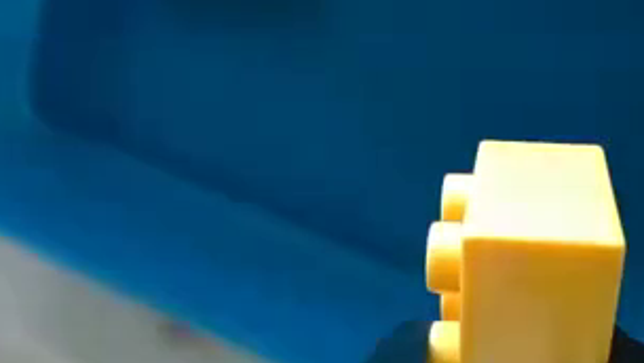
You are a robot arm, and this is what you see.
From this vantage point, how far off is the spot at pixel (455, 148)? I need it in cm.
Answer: About 21.4 cm
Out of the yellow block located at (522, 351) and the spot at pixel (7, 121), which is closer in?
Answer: The yellow block located at (522, 351)
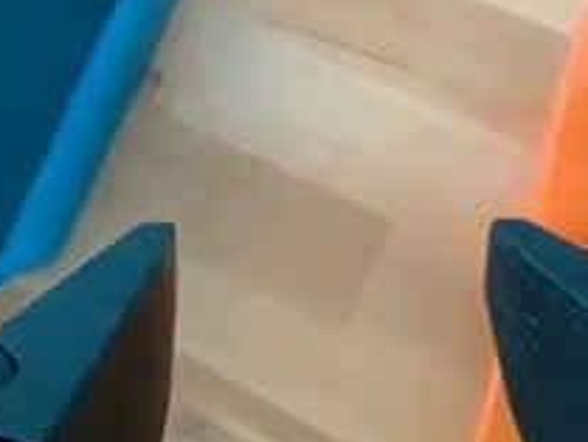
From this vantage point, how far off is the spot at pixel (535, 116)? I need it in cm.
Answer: About 32.5 cm
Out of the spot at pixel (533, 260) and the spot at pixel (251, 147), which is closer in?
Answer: The spot at pixel (533, 260)
